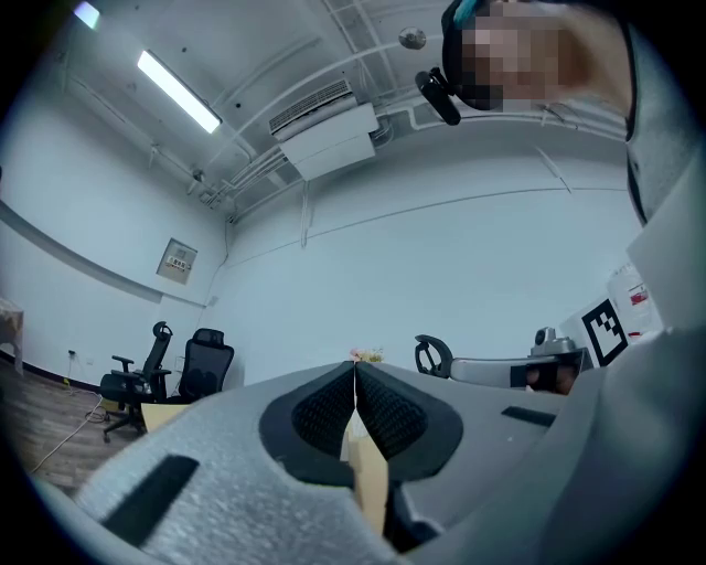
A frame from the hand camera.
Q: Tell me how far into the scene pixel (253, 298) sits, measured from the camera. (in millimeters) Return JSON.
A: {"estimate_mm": 1714}
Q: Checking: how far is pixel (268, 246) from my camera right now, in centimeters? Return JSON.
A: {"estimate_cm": 192.7}
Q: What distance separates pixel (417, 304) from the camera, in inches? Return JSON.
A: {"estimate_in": 40.4}
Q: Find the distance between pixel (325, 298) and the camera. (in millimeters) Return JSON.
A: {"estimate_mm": 1319}
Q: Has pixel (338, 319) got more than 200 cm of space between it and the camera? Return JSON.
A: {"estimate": false}
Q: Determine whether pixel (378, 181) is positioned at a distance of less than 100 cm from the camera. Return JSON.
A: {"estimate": false}
